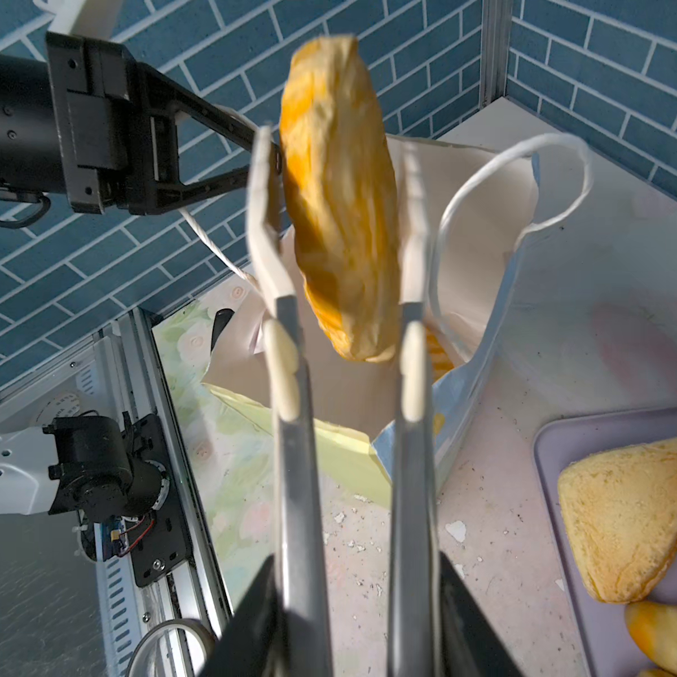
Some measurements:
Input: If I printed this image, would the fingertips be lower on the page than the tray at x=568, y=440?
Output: Yes.
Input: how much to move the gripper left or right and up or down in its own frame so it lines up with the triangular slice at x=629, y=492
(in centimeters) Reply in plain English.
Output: The sideways and vertical offset from the gripper's axis to the triangular slice at x=629, y=492 is 24.1 centimeters right and 15.8 centimeters down.
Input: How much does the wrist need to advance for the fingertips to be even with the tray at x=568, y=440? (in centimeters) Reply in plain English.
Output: Along the gripper's pointing direction, the tray at x=568, y=440 lies ahead of the fingertips by 25.6 centimeters.
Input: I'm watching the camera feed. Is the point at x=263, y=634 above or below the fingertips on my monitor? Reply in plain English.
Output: The point at x=263, y=634 appears below the fingertips in the image.
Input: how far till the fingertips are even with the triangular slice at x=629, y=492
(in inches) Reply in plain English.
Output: The gripper's remaining advance to be level with the triangular slice at x=629, y=492 is 7.0 inches.
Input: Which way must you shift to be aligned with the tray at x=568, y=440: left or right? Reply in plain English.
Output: From the hand's current position, the tray at x=568, y=440 is to the right.
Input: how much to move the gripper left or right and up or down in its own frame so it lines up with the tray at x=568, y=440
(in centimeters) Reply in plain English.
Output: In the gripper's frame, pointing the fingers straight at the tray at x=568, y=440 calls for a shift of 23.3 centimeters right and 16.9 centimeters down.
